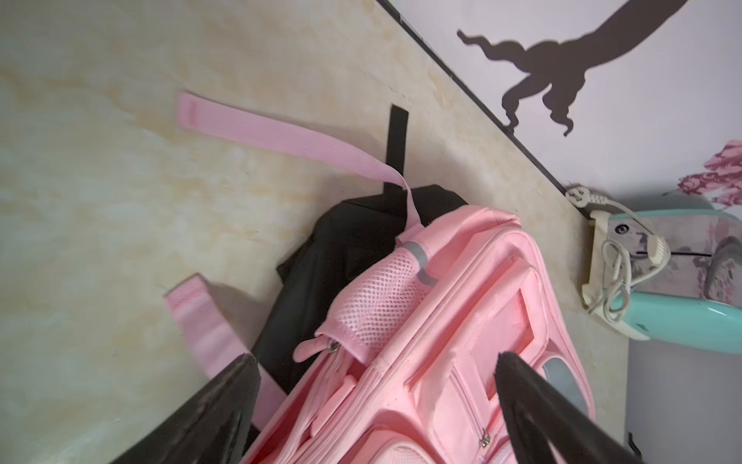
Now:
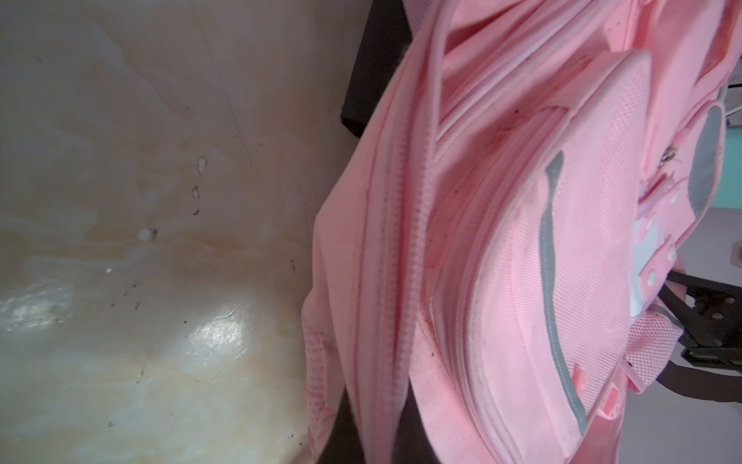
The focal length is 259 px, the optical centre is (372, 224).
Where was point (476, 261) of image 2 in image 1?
out of view
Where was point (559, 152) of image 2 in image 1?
out of view
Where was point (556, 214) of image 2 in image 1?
out of view
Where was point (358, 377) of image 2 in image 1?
moved
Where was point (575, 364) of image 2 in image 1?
out of view
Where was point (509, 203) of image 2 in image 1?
out of view
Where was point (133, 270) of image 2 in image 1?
out of view
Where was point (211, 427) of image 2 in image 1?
out of view
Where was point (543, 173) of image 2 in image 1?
out of view
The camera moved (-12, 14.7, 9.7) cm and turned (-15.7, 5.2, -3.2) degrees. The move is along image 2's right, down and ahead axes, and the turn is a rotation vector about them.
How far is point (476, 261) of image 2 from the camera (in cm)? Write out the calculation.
Match in image 1: out of view, so can't triangulate
Depth by eye ≈ 7.8 cm
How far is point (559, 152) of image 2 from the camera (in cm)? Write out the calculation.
Match in image 1: out of view, so can't triangulate
Depth by eye ≈ 8.1 cm
